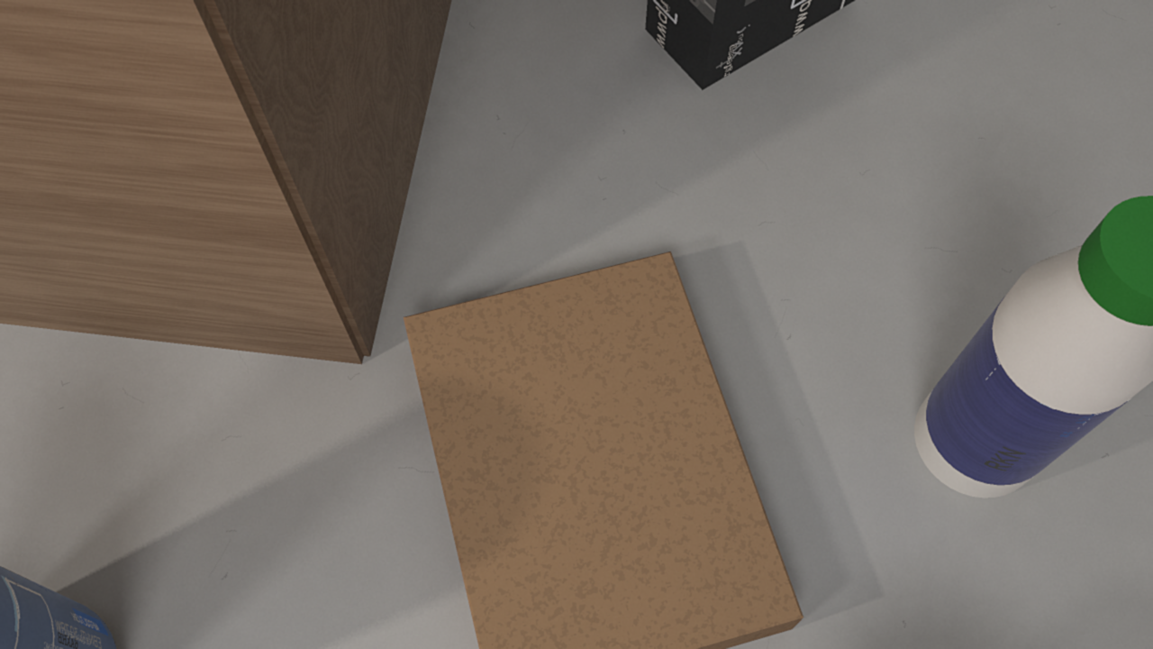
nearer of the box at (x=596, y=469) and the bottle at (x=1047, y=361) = bottle
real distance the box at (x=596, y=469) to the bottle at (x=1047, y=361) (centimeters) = 14.3
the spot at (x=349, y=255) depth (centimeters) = 35.4
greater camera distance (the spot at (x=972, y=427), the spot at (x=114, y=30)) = spot at (x=972, y=427)
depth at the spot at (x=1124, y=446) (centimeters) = 38.1
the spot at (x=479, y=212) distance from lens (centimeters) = 42.5
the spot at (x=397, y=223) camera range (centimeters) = 41.8
